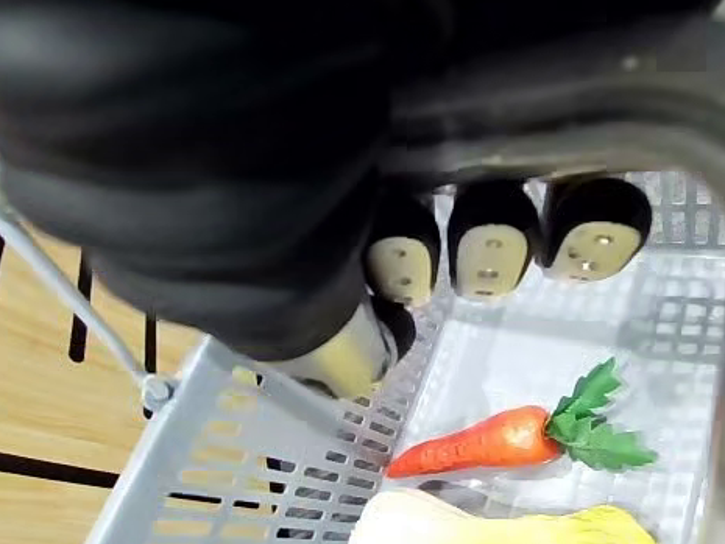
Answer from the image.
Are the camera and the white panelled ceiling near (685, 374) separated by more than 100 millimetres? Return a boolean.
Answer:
not in this picture
Please report the distance between the lens and the spot at (342, 519). A rough figure will do.
Answer:
330 millimetres
How much distance separates the camera from the carrot near (493, 438)? A rough figure will do.
Answer:
298 millimetres
What's the distance from my viewpoint to the spot at (675, 309)? A rough figure will do.
Answer:
298 millimetres
